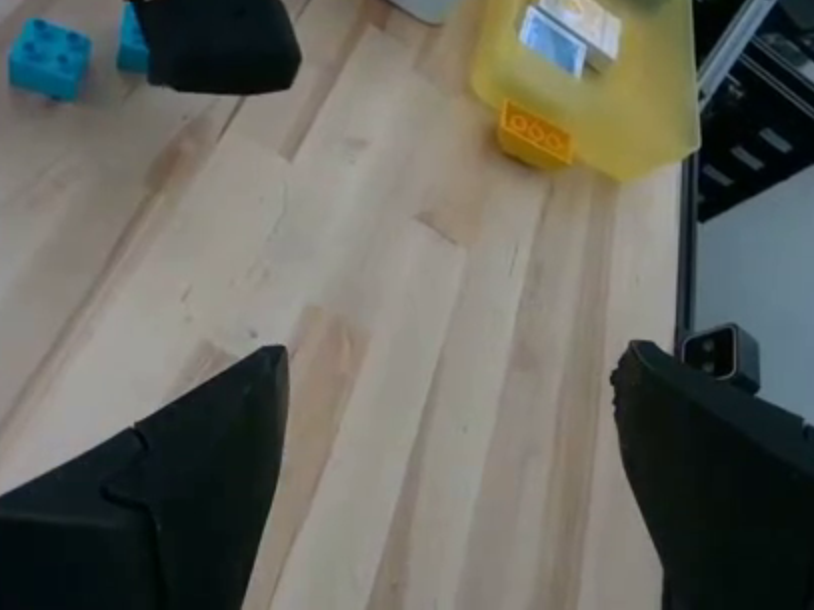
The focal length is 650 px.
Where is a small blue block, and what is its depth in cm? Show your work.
Location: (51, 51)
Edges: (38, 92), (58, 26)
Size in pixels = √((58 − 38)² + (92 − 26)²) = 69 px
Actual size ≈ 3.7 cm
Distance from the camera = focal length × actual size ÷ size in pixels = 650 × 3.7 ÷ 69 = 34.9 cm
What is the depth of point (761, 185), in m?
0.827
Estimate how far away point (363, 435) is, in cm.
35.0
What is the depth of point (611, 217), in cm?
52.8
